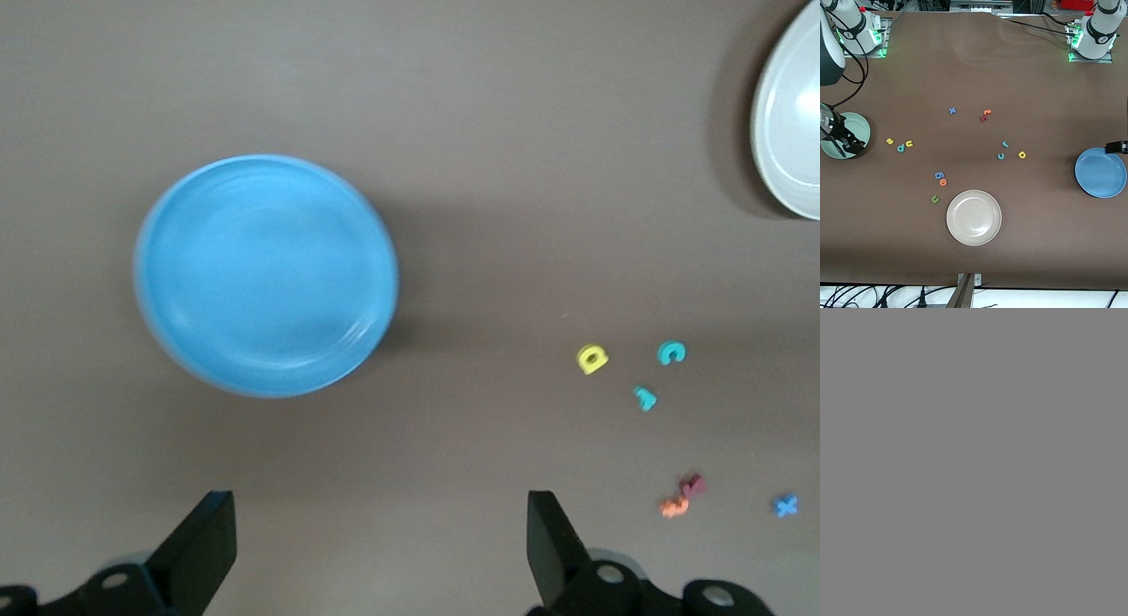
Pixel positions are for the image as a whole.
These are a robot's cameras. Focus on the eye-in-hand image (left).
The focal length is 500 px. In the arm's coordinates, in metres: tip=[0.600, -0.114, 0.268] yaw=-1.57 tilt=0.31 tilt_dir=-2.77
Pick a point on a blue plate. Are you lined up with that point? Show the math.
Blue plate: pixel (265, 276)
Where the gripper would land: (364, 272)
Error right in the picture ≈ -0.080 m
Error up in the picture ≈ -0.001 m
Picture right, in the arm's axes = (cos(yaw), sin(yaw)) = (cos(-1.57), sin(-1.57)) = (0.001, -1.000)
Picture up, in the arm's axes = (-sin(yaw), cos(yaw)) = (1.000, 0.001)
Move = error right × picture right + error up × picture up = -0.080 × (0.001, -1.000) + (-0.001) × (1.000, 0.001) = (-0.001, 0.080) m
Goal = tip + move = (0.600, -0.114) + (-0.001, 0.080) = (0.599, -0.034) m
Length of the move = √((-0.001)² + 0.080²) = 0.080 m
Lined up (within 0.02 m)? 0.080 ≥ 0.02, so no
